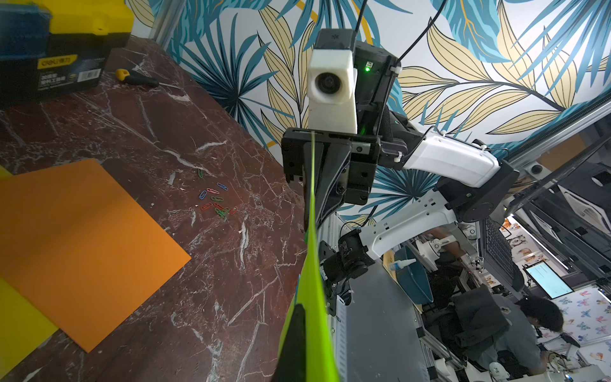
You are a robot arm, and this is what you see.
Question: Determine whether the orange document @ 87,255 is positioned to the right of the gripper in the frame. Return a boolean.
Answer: False

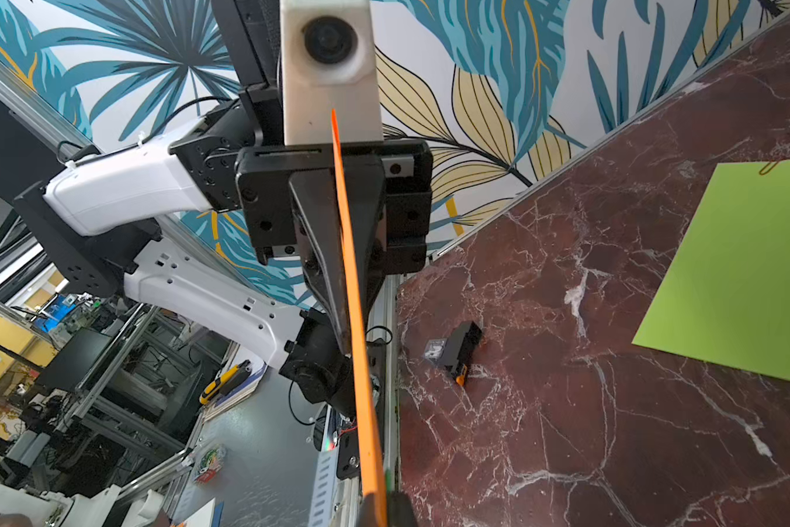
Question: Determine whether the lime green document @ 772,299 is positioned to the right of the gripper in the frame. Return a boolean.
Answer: True

